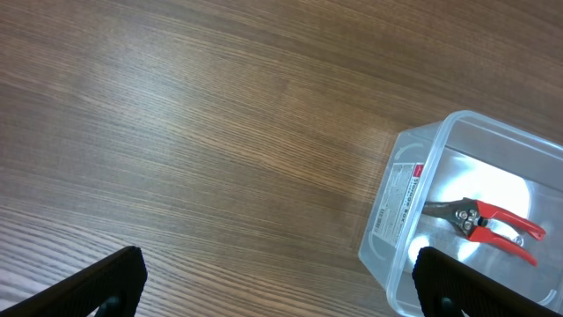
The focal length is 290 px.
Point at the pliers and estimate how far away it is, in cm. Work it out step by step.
Pixel: (468, 212)
Endpoints: (478, 241), (492, 205)
Apparent size = sqrt((492 - 478)^2 + (241 - 205)^2) = 39 px
Real size: about 4.7 cm
Depth = focal length * real size / apparent size = 290 * 4.7 / 39 = 34.9 cm
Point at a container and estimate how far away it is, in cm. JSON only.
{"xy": [466, 157], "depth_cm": 35.3}
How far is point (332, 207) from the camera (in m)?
0.332
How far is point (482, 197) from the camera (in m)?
0.357
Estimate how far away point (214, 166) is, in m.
0.314
